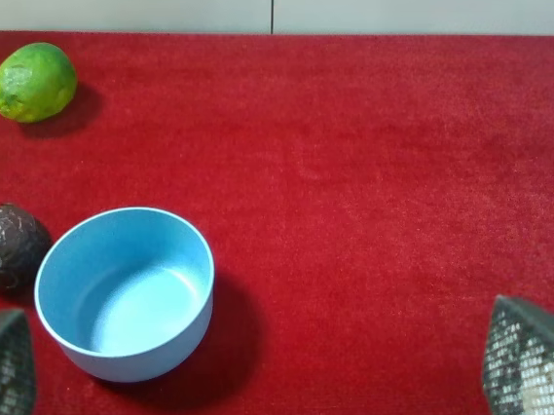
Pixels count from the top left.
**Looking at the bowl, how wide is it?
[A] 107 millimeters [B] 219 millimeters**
A

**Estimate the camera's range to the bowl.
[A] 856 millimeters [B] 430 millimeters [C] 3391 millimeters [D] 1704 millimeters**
B

